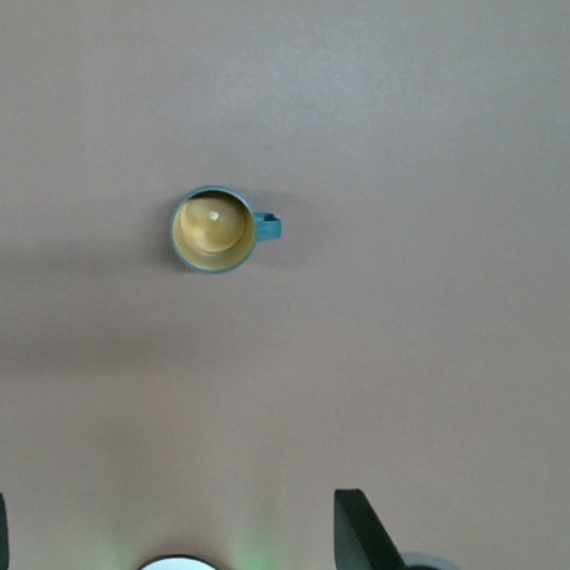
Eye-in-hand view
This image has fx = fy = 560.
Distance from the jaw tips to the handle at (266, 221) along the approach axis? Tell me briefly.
Approximately 42.8 centimetres.
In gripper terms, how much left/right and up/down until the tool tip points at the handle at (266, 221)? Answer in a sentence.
Adjust 7.6 centimetres right and 9.2 centimetres up.
